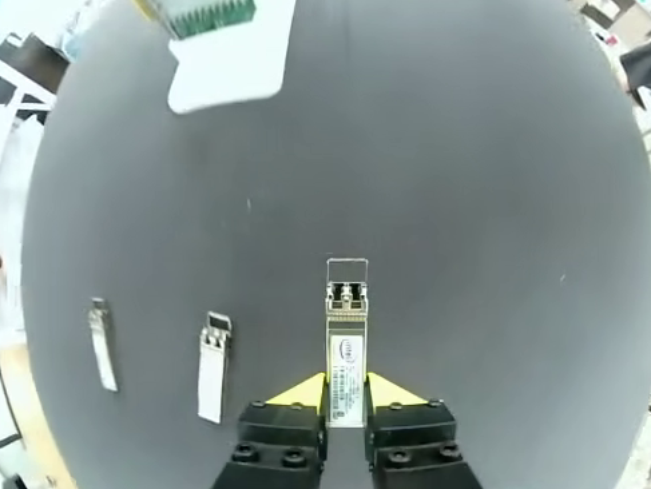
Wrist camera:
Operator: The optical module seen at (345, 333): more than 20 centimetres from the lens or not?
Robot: no
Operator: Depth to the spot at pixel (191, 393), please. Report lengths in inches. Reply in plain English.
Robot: Seen from the camera, the spot at pixel (191, 393) lies at a depth of 5.4 inches.
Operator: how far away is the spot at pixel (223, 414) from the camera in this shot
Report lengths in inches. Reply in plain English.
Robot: Seen from the camera, the spot at pixel (223, 414) lies at a depth of 5.3 inches.
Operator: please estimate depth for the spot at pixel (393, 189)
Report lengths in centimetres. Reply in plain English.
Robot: The camera is separated from the spot at pixel (393, 189) by 14.1 centimetres.
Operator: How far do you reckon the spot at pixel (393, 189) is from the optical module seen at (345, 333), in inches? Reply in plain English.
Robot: The Euclidean distance from the spot at pixel (393, 189) to the optical module seen at (345, 333) measures 3.0 inches.
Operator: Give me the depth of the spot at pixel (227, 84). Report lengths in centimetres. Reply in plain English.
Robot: The camera is separated from the spot at pixel (227, 84) by 15.3 centimetres.
